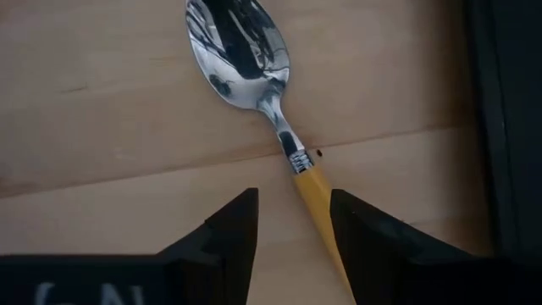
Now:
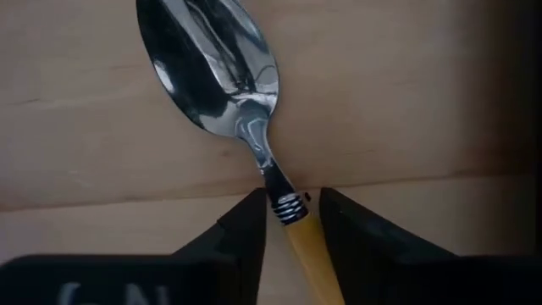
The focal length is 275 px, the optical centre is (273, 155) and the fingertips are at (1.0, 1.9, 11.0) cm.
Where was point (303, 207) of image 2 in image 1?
[310, 159]
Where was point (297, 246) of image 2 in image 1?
[304, 193]
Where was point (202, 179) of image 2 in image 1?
[232, 146]
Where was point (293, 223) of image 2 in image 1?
[302, 172]
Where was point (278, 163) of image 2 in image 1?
[291, 129]
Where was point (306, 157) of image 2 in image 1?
[314, 123]
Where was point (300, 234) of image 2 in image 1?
[306, 182]
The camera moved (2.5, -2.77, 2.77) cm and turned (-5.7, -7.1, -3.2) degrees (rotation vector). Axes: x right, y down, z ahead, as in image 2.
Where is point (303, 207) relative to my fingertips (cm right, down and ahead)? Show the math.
Match in image 1: (310, 159)
Lens distortion: small
Corrected for the turn = (310, 159) rotated by (5.7, 7.1, 3.2) degrees = (346, 134)
Disparity in y = 134 - 207 = -73 px
Pixels from centre = 134 - 155 = -21 px
Depth = (focal length · move down - pixels from centre · move ahead) / disparity = (275 · (-2.77) - (-21) · 2.77) / (-73) = (-761.75 - (-58.17)) / (-73) = -703.58 / (-73) = 9.6 cm
Right of the camera = (x - centre x) · depth / focal length = (303 - 273) · 9.6 / 275 = 1.0 cm
Down from the camera = (y - centre y) · depth / focal length = (207 - 155) · 9.6 / 275 = 1.8 cm
Offset = (right, down, depth) - fingertips = (1.0, 1.8, 9.6) - (1.0, 1.9, 11.0) = (0.0, -0.1, -1.4) cm
Is that point where the fingertips would close? yes
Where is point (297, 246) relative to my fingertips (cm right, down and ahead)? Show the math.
Match in image 1: (304, 193)
Lens distortion: small
Corrected for the turn = (304, 193) rotated by (5.7, 7.1, 3.2) degrees = (337, 169)
Disparity in y = 169 - 246 = -77 px
Pixels from centre = 169 - 155 = 14 px
Depth = (focal length · move down - pixels from centre · move ahead) / disparity = (275 · (-2.77) - 14 · 2.77) / (-77) = (-761.75 - 38.78) / (-77) = -800.53 / (-77) = 10.4 cm
Right of the camera = (x - centre x) · depth / focal length = (297 - 273) · 10.4 / 275 = 0.9 cm
Down from the camera = (y - centre y) · depth / focal length = (246 - 155) · 10.4 / 275 = 3.4 cm
Offset = (right, down, depth) - fingertips = (0.9, 3.4, 10.4) - (1.0, 1.9, 11.0) = (-0.1, 1.5, -0.6) cm
Is that point where the fingertips would close? maybe
